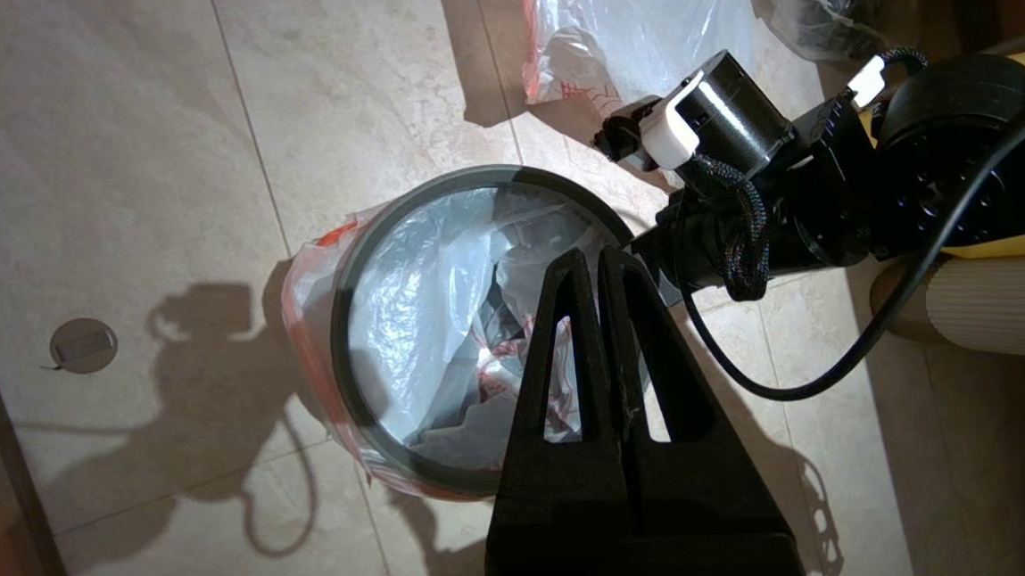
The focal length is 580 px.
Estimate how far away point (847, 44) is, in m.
0.825
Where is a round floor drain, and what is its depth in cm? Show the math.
Location: (82, 344)
Endpoints: (83, 318), (83, 373)
Apparent span = 373 - 318 = 55 px
Real span ≈ 5.9 cm
Distance = focal length × real span / apparent span = 580 × 5.9 / 55 = 62.2 cm
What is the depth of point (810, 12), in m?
0.793
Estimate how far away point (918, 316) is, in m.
0.868
